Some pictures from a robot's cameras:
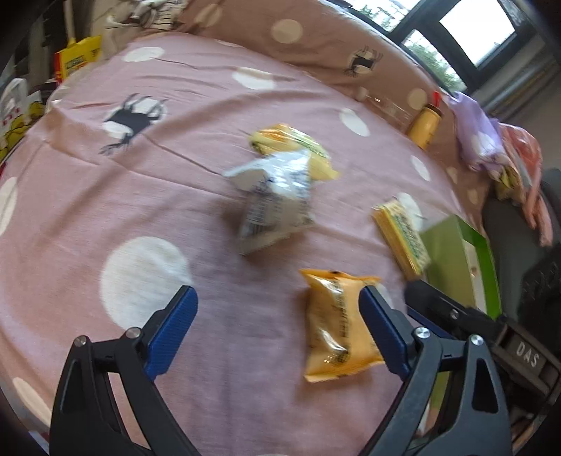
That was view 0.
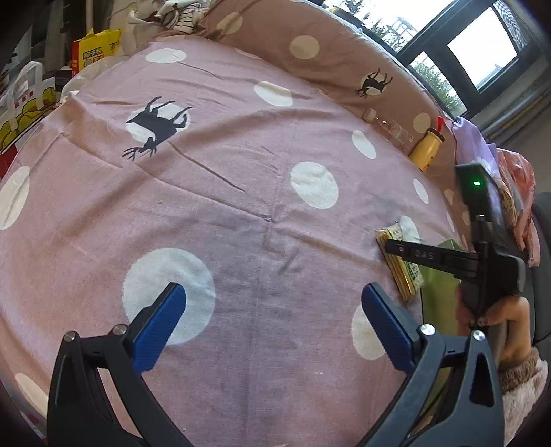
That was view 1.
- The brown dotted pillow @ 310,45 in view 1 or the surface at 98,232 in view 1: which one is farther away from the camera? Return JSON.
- {"result": "brown dotted pillow @ 310,45 in view 1"}
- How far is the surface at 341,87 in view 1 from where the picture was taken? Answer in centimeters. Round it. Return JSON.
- {"result_cm": 44}
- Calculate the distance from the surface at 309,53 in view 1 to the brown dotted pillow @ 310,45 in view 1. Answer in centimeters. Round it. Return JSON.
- {"result_cm": 2}
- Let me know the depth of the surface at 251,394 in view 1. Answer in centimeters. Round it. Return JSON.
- {"result_cm": 12}
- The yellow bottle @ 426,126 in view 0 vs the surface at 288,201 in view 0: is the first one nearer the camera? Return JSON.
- {"result": false}
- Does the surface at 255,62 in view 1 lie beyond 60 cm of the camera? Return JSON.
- {"result": false}
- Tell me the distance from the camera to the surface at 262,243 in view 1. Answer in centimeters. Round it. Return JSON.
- {"result_cm": 19}
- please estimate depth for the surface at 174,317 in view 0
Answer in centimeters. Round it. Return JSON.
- {"result_cm": 8}
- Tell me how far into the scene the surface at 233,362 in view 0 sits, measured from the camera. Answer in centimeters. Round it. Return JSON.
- {"result_cm": 13}
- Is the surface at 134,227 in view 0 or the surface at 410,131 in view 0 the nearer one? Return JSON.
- {"result": "surface at 134,227 in view 0"}
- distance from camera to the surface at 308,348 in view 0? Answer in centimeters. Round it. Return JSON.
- {"result_cm": 15}
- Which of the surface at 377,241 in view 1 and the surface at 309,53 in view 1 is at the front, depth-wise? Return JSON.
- {"result": "surface at 377,241 in view 1"}
